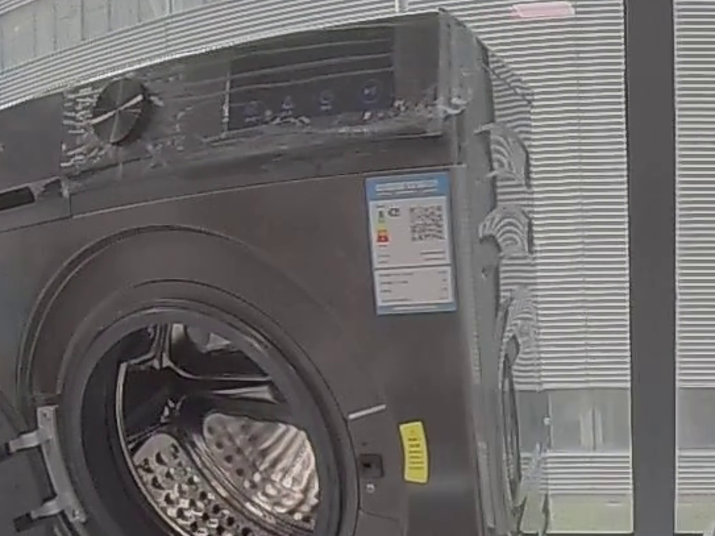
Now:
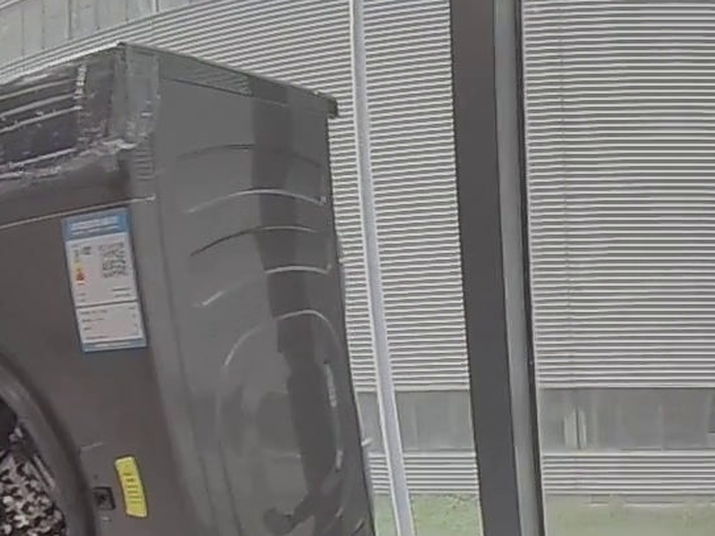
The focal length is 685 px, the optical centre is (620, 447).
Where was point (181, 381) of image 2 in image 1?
[473, 347]
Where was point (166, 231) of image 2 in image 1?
[471, 198]
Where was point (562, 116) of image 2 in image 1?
[710, 118]
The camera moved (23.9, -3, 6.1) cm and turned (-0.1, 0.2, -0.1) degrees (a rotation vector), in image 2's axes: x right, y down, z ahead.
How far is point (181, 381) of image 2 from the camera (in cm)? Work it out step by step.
Match in image 1: (473, 347)
Lens distortion: too large to triangulate
Depth ≈ 50.7 cm
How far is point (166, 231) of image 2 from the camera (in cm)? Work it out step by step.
Match in image 1: (471, 198)
Lens distortion: too large to triangulate
Depth ≈ 47.5 cm
